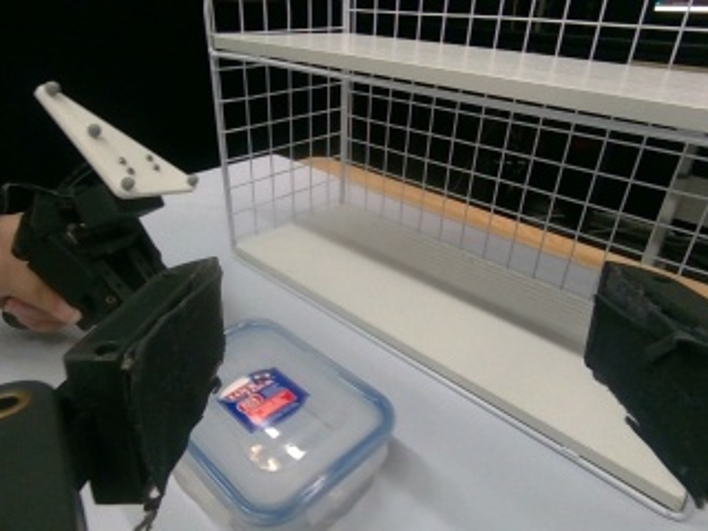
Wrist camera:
### For the log: distance between the spot at (501, 290) and the spot at (392, 253) (millimeters)? Leave out the unit.
108

### Next: the spot at (421, 332) or the spot at (527, 408), which is closer to the camera?
spot at (527, 408)

### Assess if the spot at (563, 306) is at a larger distance from the camera than the spot at (193, 231). Answer yes or no.
no

### i need the depth for the spot at (651, 82)
Use millimeters. Leave out the unit.
255

### What's the z-distance of the spot at (501, 290) from the camera (millimeters)? Leave out the unit.
410

### Distance of the spot at (392, 253) from the lens (millimeters)? Leave out the unit.
462

### The spot at (651, 82) to the spot at (527, 408), how far (millimeters)? Leave out the unit.
197

